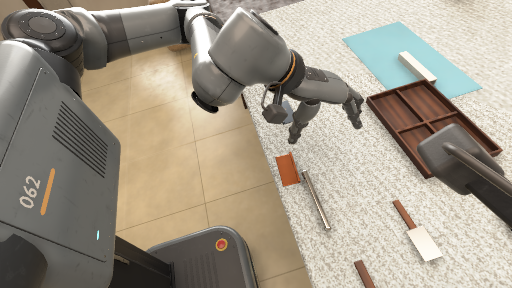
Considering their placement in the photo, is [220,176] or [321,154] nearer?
[321,154]

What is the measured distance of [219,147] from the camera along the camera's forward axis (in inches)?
65.05

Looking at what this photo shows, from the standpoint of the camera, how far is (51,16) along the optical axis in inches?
16.36

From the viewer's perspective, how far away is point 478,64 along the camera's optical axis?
0.705 meters

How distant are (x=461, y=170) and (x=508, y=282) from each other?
0.504 meters

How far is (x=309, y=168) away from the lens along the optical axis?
60.0 cm

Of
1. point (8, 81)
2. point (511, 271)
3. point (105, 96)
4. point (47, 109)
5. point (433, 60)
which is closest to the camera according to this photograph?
point (8, 81)

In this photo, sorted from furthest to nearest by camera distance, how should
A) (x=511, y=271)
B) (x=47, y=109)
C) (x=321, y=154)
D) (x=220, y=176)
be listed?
(x=220, y=176), (x=321, y=154), (x=511, y=271), (x=47, y=109)

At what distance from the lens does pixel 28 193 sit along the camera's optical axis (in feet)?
0.879

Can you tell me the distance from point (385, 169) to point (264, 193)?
905 millimetres

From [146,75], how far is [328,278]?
7.224 feet

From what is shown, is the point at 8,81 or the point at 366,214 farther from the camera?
the point at 366,214

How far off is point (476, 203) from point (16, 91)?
73.0cm

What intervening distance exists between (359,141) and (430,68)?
0.319 m

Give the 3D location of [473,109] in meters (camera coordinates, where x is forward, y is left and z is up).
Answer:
(0.625, -0.509, 0.081)

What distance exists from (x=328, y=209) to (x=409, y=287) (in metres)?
0.179

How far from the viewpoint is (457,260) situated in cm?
45.1

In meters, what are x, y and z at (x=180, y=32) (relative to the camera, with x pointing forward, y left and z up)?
(0.584, 0.165, 0.244)

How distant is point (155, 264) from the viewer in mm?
903

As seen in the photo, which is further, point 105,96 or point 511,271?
point 105,96

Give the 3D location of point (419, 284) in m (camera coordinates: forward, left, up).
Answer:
(0.440, -0.269, -0.231)

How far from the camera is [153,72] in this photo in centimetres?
224.0

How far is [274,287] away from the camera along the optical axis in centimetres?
114.9
